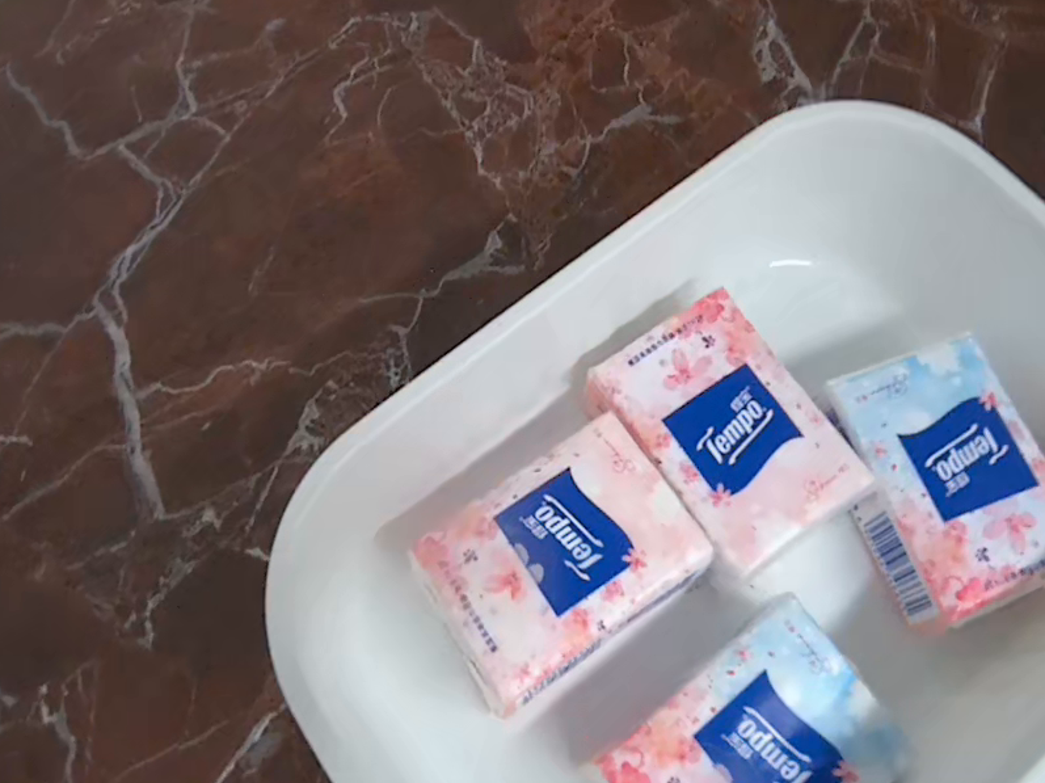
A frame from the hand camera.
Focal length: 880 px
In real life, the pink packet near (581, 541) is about 2.9 inches long.
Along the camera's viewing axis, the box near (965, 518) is 10.1 inches out.
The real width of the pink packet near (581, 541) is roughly 2.0 inches.
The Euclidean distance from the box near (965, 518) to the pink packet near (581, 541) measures 4.4 inches.
